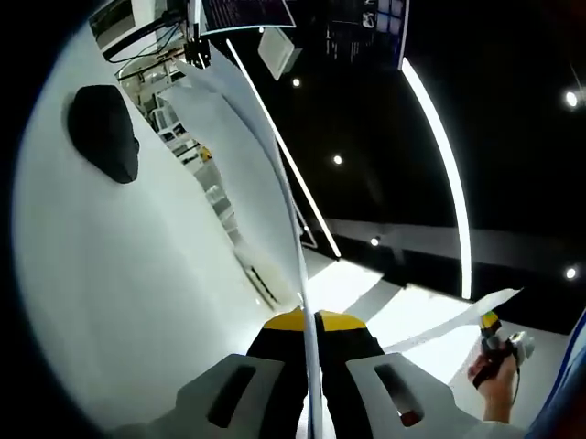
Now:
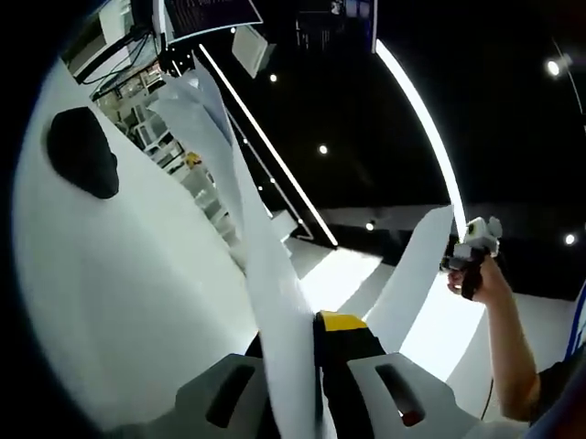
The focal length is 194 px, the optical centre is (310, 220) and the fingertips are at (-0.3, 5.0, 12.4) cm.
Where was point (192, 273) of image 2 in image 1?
[199, 268]
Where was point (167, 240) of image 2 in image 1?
[177, 232]
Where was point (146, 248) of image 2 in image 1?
[157, 238]
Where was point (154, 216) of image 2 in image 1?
[167, 206]
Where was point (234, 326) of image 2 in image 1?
[234, 326]
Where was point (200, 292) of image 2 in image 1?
[205, 288]
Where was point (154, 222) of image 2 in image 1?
[167, 213]
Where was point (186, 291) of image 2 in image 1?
[191, 286]
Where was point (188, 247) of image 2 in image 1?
[196, 241]
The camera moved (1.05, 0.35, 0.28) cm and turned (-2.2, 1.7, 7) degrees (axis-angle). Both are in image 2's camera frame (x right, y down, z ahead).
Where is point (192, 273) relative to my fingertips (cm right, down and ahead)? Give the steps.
Same point in image 1: (199, 268)
Lens distortion: too large to triangulate
Depth ≈ 22.3 cm
Right of the camera ≈ -16.2 cm
Down from the camera ≈ 7.3 cm
Offset = (right, down, depth) - fingertips = (-16.2, 7.3, 22.3) - (-0.3, 5.0, 12.4) = (-15.9, 2.3, 9.9) cm
Between the fingers? no
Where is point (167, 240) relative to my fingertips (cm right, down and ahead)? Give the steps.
Same point in image 1: (177, 232)
Lens distortion: too large to triangulate
Depth ≈ 20.7 cm
Right of the camera ≈ -19.3 cm
Down from the camera ≈ 2.7 cm
Offset = (right, down, depth) - fingertips = (-19.3, 2.7, 20.7) - (-0.3, 5.0, 12.4) = (-19.0, -2.3, 8.3) cm
Between the fingers? no
